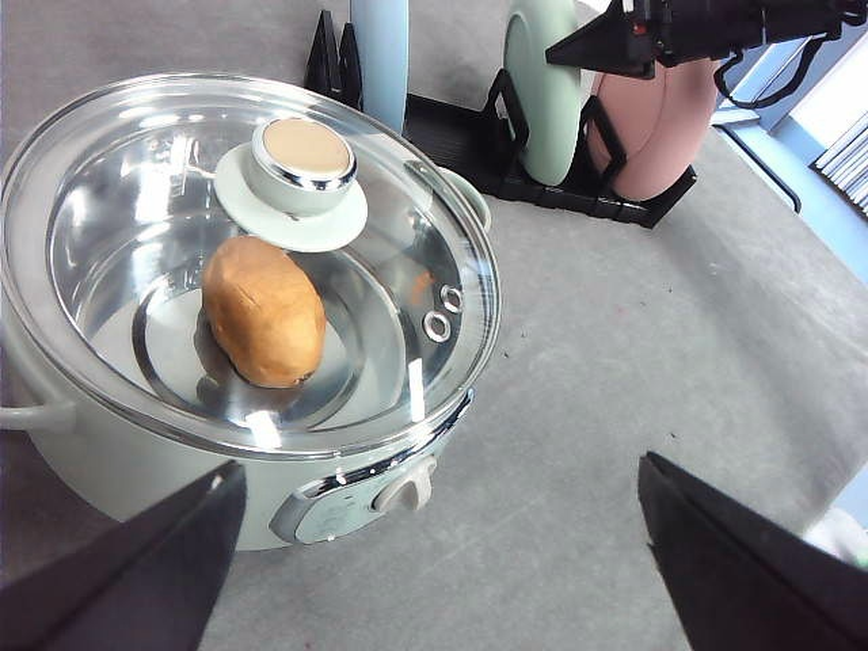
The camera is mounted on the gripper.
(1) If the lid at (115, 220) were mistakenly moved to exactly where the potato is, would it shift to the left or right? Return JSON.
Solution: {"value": "right"}
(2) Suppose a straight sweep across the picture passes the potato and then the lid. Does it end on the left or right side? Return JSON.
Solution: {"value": "left"}
